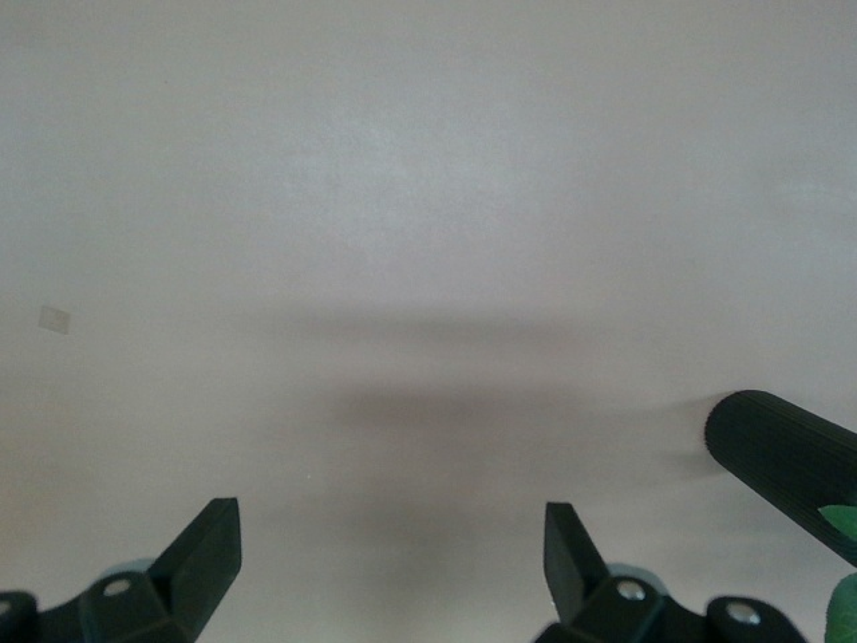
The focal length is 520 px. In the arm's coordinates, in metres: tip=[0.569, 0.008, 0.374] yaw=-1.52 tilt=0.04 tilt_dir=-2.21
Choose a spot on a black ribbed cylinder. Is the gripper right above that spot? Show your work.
Black ribbed cylinder: at (796, 458)
Going straight down, the gripper lands at: (406, 330)
Gap right in the picture ≈ 0.328 m
Gap up in the picture ≈ -0.096 m
Picture right, in the arm's axes = (cos(yaw), sin(yaw)) = (cos(-1.52), sin(-1.52)) = (0.051, -0.999)
Picture up, in the arm's axes = (-sin(yaw), cos(yaw)) = (0.999, 0.051)
Move = gap right × picture right + gap up × picture up = 0.328 × (0.051, -0.999) + (-0.096) × (0.999, 0.051) = (-0.079, -0.333) m
Goal = tip + move = (0.569, 0.008) + (-0.079, -0.333) = (0.490, -0.325) m
Length of the move = √((-0.079)² + (-0.333)²) = 0.342 m
Lined up (within 0.02 m)? 0.342 ≥ 0.02, so no
